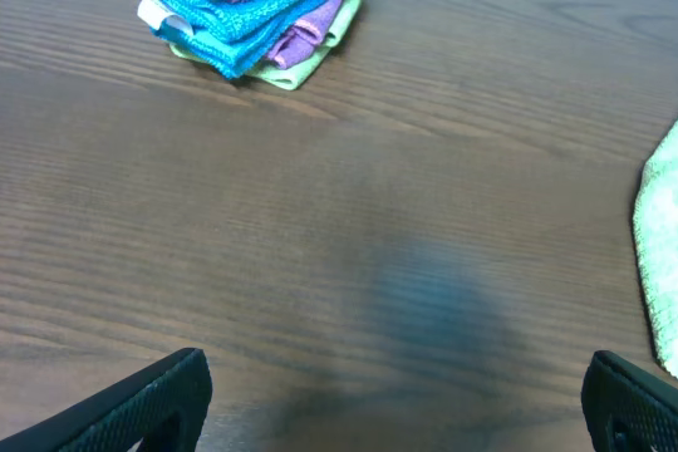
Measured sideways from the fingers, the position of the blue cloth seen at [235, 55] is 0.10 m left.
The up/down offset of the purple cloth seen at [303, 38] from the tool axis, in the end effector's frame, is 0.07 m up.
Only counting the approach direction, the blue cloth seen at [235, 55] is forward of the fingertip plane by 0.21 m.
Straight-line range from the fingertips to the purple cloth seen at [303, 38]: 0.27 m.
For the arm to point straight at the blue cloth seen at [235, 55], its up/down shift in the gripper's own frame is 0.06 m up.
